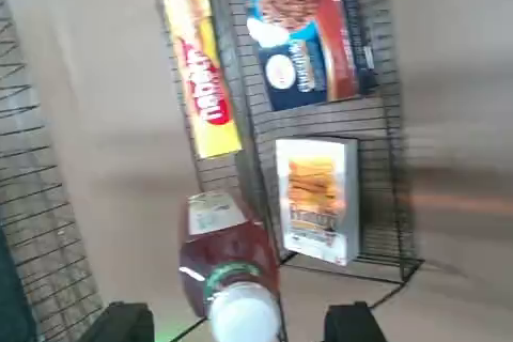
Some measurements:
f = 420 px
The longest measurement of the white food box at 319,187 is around 0.16 m.
